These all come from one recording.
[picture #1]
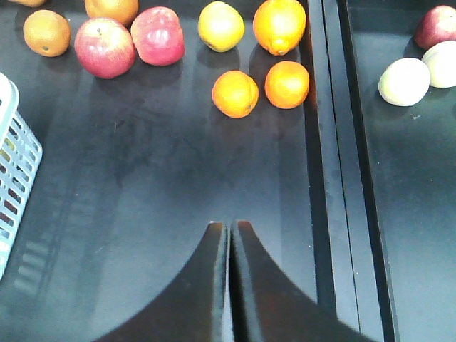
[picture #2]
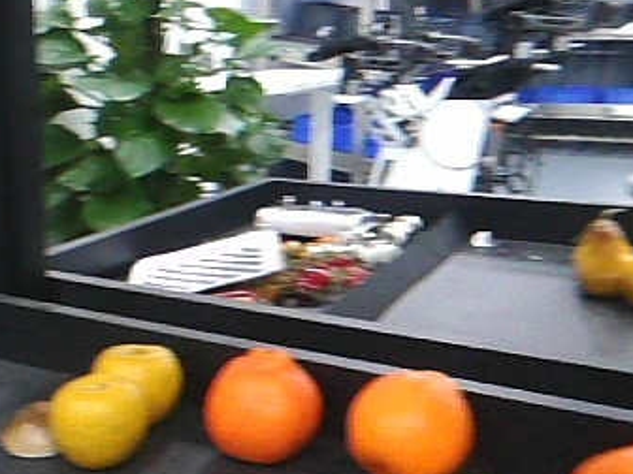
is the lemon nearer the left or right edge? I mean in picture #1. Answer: right
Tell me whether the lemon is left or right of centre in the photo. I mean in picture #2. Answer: left
